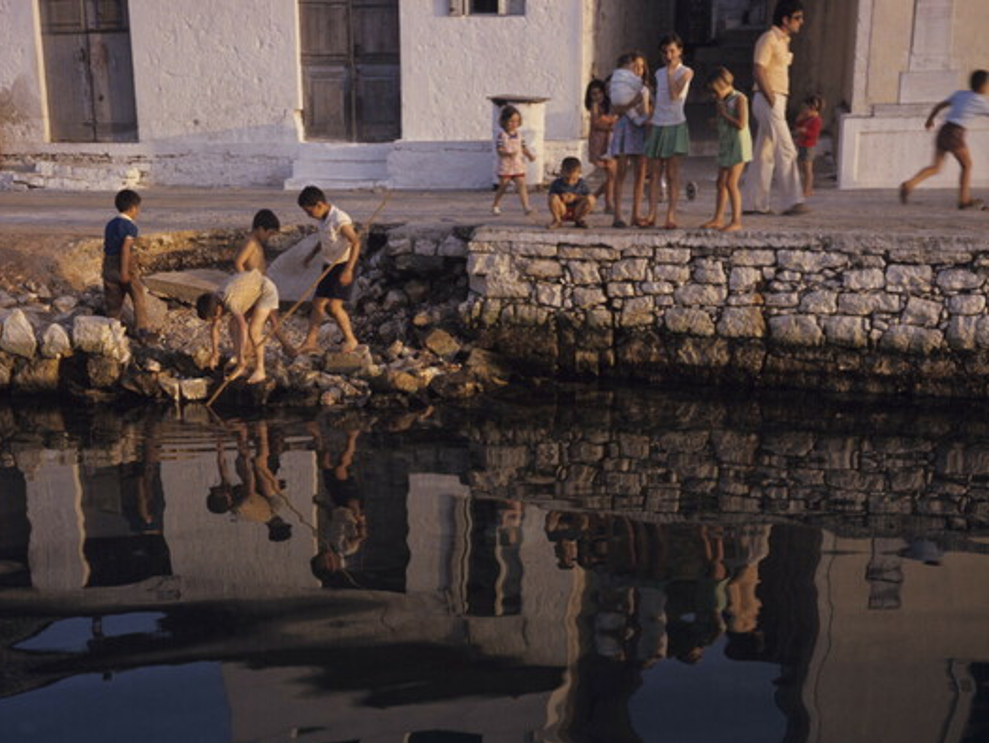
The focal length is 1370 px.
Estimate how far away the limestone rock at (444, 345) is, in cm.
1050.0
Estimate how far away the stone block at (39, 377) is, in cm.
1047.7
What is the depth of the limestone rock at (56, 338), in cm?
1039.8
